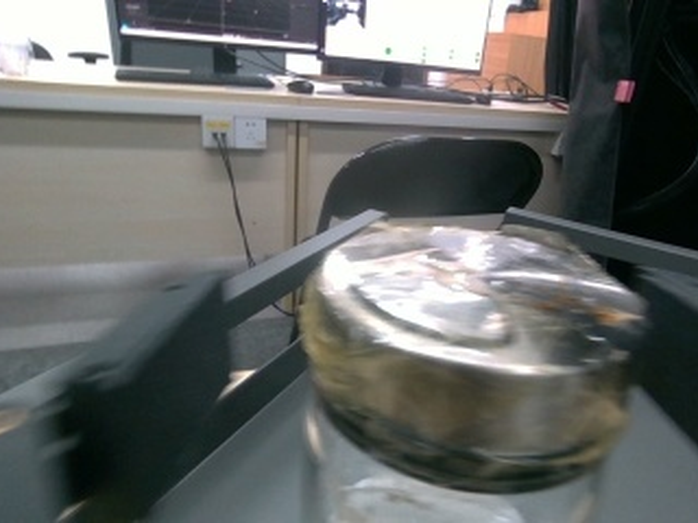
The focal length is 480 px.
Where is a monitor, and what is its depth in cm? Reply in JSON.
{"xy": [391, 33], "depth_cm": 163.5}
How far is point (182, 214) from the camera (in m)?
1.391
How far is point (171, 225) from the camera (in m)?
1.393
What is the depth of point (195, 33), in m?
1.494
